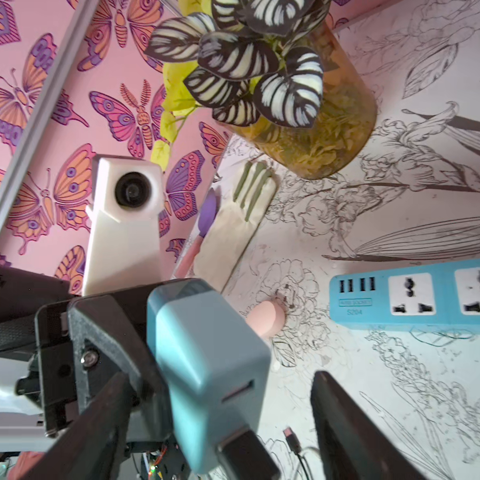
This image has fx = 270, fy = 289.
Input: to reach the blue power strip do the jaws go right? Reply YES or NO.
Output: YES
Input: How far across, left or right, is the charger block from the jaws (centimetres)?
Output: That's 0.4 centimetres left.
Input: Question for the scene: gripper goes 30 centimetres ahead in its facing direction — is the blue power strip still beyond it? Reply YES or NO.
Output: NO
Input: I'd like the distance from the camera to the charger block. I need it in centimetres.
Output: Roughly 7.9 centimetres from the viewpoint.
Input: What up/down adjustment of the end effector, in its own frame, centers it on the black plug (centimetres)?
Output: That's 0.8 centimetres down, gripper frame.
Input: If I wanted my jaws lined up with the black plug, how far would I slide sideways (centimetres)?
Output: From here, 0.7 centimetres right.
